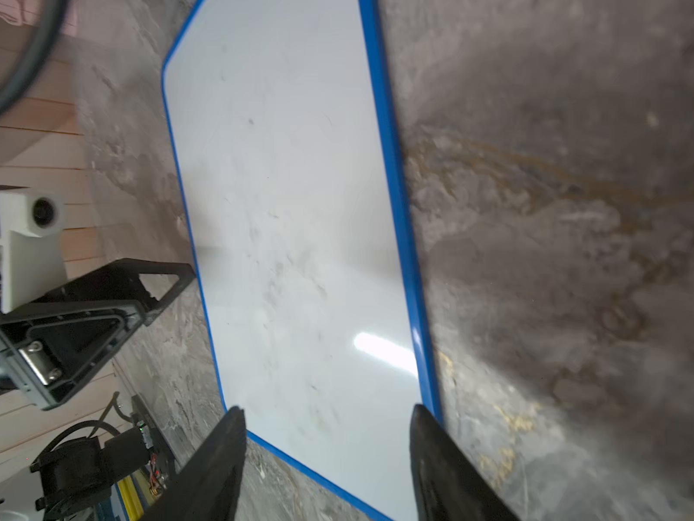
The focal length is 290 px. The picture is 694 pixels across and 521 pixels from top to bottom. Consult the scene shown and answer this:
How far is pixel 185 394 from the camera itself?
1.214 ft

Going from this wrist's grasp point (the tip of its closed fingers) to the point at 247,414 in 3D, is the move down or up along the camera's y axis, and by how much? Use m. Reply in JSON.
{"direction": "down", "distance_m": 0.079}

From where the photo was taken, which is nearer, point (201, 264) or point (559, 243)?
point (559, 243)

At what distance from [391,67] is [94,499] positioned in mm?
604

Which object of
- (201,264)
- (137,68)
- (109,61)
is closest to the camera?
(201,264)

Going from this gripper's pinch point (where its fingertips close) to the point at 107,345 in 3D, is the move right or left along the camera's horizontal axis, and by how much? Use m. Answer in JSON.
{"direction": "left", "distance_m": 0.157}

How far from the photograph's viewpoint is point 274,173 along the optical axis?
17.9cm

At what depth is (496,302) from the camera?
0.110 metres

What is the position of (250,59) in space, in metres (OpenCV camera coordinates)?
(-0.061, -0.117, 0.177)

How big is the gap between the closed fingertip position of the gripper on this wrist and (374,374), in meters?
0.061

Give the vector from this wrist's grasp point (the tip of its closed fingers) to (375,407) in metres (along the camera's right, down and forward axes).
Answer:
(0.020, 0.023, 0.060)

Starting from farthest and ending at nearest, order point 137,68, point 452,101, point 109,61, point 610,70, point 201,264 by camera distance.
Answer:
point 109,61 → point 137,68 → point 201,264 → point 452,101 → point 610,70

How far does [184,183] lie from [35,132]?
52.8cm

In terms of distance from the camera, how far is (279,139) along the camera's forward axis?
0.563 feet

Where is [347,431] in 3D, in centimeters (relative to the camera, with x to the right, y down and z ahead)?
(0.0, 9.4, 17.4)

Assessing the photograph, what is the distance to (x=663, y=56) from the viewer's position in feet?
0.251

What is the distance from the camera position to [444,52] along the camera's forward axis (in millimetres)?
107

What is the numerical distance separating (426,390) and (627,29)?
0.128 m

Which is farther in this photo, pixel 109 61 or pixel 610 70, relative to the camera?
pixel 109 61

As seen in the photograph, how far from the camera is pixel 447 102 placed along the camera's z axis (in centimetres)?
11.0

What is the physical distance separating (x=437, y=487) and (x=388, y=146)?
0.111 m

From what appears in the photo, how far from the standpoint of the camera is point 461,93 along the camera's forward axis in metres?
0.106

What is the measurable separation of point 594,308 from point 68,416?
0.981 meters

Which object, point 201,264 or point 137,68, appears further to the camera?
point 137,68

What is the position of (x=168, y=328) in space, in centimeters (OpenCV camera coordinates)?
(-24.0, 8.5, 37.7)

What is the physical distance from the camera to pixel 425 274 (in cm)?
12.6

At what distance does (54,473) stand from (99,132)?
1.610 ft
